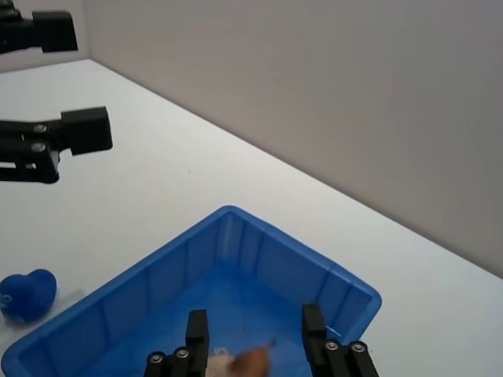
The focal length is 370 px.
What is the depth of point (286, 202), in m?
0.526
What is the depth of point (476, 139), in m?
0.422
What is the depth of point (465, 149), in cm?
43.3
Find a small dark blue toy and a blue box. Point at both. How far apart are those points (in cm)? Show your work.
Small dark blue toy: pixel (24, 296), depth ≈ 31.9 cm
Blue box: pixel (73, 372), depth ≈ 29.4 cm
Gap in the image plane ≈ 7.7 cm
Depth gap = 31.9 − 29.4 = 2.5 cm
Total distance = √(gap in the image plane² + depth gap²) = √(7.7² + 2.5²) = 8.1 cm
